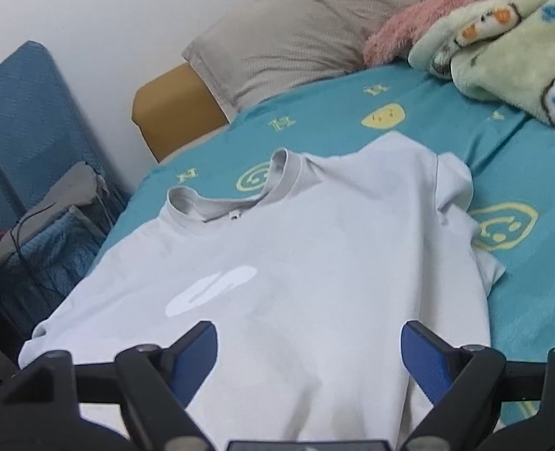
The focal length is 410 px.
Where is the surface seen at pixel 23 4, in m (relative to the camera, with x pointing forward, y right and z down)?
(1.007, -0.833, -0.705)

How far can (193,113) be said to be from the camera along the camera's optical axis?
102.4 cm

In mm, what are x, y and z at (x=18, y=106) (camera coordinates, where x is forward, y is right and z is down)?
(1127, -859, -388)

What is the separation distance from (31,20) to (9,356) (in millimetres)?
1000

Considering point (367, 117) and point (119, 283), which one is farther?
point (367, 117)

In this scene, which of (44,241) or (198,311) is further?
(44,241)

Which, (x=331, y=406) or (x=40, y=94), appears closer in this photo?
(x=331, y=406)

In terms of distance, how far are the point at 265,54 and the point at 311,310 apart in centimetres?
75.1

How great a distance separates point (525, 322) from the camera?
0.739 feet

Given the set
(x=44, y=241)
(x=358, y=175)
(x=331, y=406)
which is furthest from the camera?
(x=44, y=241)

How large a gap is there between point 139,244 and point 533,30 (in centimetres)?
58.5

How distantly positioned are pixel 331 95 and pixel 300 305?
588 millimetres

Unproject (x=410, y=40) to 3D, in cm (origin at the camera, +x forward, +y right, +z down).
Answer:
(72.0, 25.4, -36.3)

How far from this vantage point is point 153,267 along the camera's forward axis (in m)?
0.480

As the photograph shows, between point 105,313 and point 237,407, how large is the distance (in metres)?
0.265

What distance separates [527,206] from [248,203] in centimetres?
31.2

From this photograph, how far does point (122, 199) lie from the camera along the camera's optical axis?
1.241 m

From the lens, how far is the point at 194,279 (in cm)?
41.4

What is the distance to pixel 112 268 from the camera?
1.711 ft

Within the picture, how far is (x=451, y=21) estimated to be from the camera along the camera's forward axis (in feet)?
1.714

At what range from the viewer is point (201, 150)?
2.810ft

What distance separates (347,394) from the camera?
21.0 cm

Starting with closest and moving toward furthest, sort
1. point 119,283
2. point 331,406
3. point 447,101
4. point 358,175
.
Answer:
point 331,406, point 358,175, point 119,283, point 447,101
